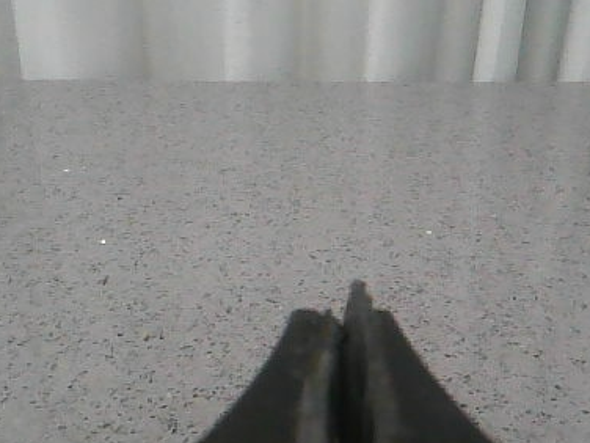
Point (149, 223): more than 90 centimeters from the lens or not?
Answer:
No
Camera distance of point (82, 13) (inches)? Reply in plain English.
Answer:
Point (82, 13) is at a depth of 26.6 inches.
